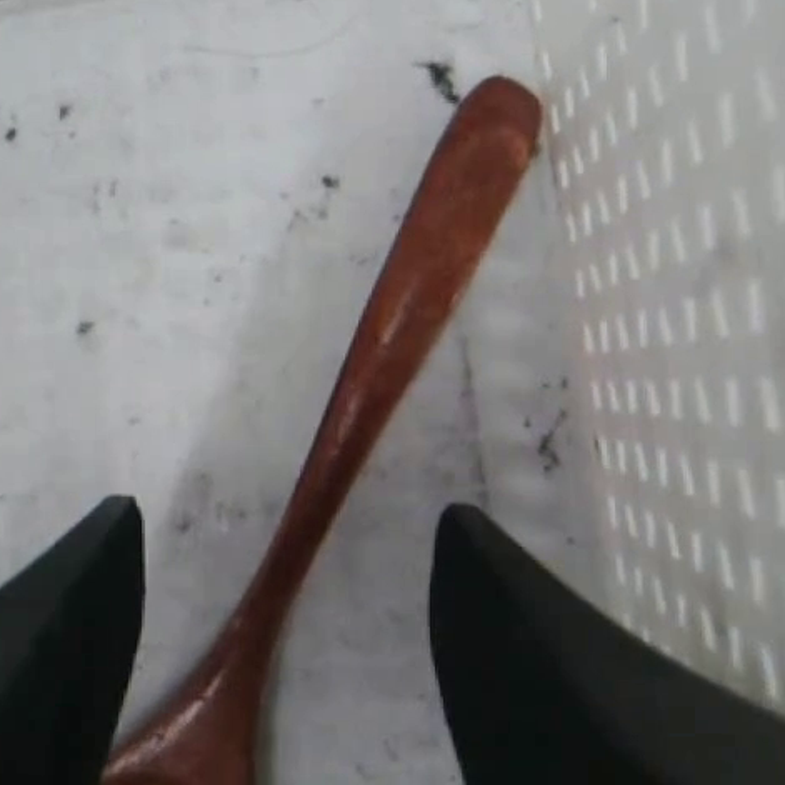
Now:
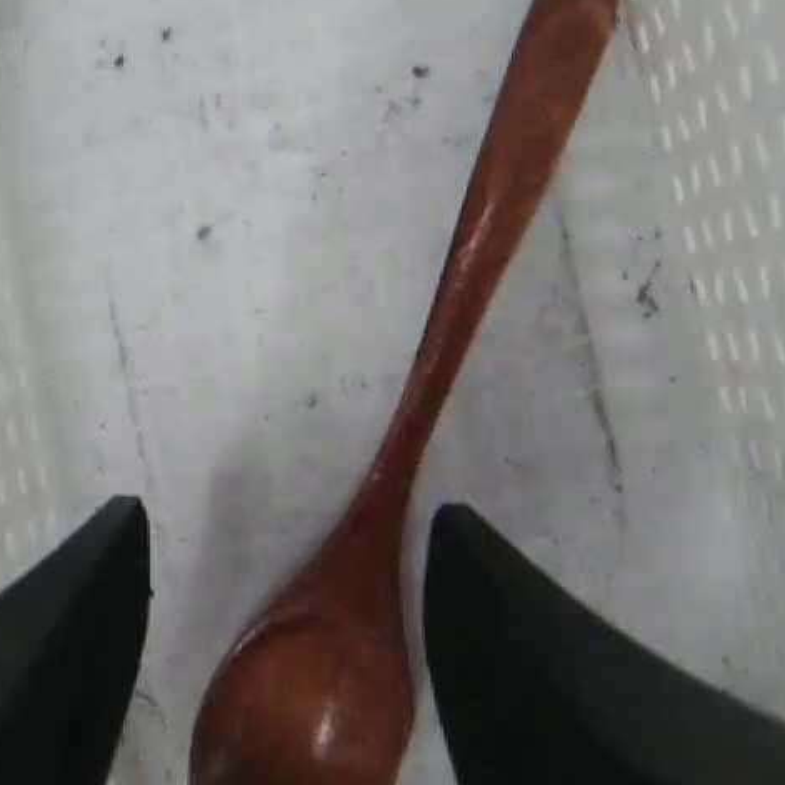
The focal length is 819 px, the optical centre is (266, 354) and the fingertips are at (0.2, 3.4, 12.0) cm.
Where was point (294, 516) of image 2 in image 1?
[152, 650]
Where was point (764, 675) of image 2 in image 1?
out of view
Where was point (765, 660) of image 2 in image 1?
out of view
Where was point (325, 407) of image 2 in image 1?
[198, 533]
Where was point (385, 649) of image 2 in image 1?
out of view
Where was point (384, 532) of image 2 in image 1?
[242, 683]
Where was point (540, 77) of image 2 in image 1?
[452, 200]
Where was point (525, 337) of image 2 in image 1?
[417, 480]
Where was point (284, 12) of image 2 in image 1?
[194, 101]
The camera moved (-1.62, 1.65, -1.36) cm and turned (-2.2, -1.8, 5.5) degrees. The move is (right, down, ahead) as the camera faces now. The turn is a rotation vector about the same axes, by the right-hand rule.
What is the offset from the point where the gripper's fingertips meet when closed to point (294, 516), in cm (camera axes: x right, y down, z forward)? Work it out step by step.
Same point in image 1: (152, 650)
Lens distortion: small
Without the rotation = (152, 650) rotated by (2.2, 1.8, -5.5) degrees = (206, 622)
Shift in y = 622 - 516 = 106 px
Pixels from centre = 622 - 354 = 268 px
Depth = (focal length × move down - pixels from centre × move ahead) / shift = (819 × 1.65 - 268 × (-1.36)) / 106 = (1351.35 - (-364.48)) / 106 = 1715.83 / 106 = 16.2 cm
Right of the camera = (x - centre x) × depth / focal length = (294 - 266) × 16.2 / 819 = 0.6 cm
Down from the camera = (y - centre y) × depth / focal length = (516 - 354) × 16.2 / 819 = 3.2 cm
Offset = (right, down, depth) - fingertips = (0.6, 3.2, 16.2) - (0.2, 3.4, 12.0) = (0.4, -0.2, 4.2) cm
Between the fingers? no
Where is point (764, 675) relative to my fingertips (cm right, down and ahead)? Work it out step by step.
Same point in image 1: out of view, so can't triangulate
Depth by eye ≈ 15.2 cm
Right of the camera ≈ 9.1 cm
Down from the camera ≈ 5.9 cm
Offset = (right, down, depth) - fingertips = (9.1, 5.9, 15.2) - (0.2, 3.4, 12.0) = (8.9, 2.5, 3.2) cm
Between the fingers? no
